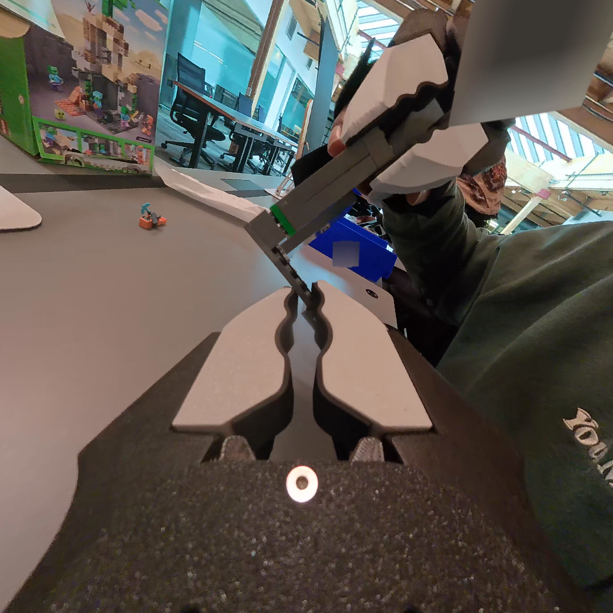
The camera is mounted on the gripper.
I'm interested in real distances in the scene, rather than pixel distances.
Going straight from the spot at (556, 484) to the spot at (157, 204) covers 23.5 inches.
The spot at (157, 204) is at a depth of 18.2 inches.
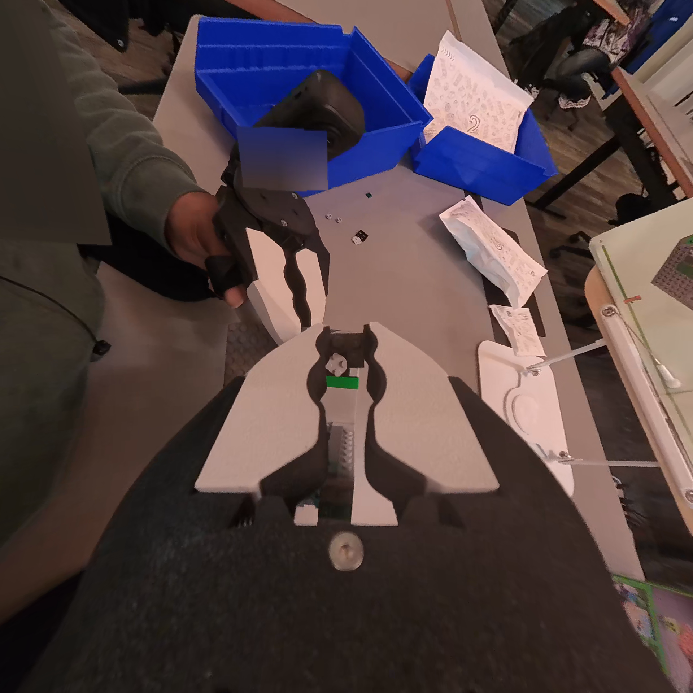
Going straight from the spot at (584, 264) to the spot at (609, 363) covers 31.3 inches.
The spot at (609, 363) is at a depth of 73.4 inches.
